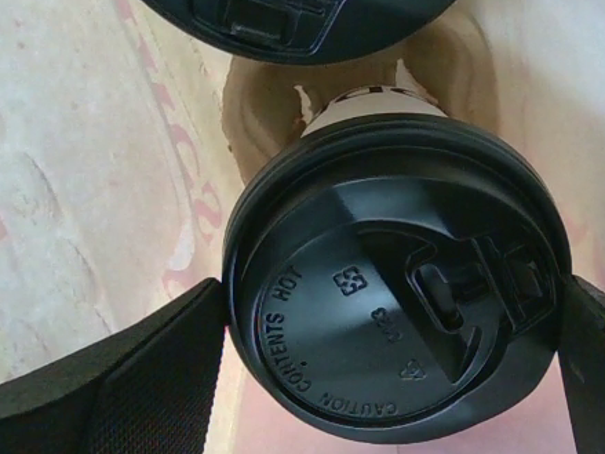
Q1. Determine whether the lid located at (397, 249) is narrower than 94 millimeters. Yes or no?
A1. yes

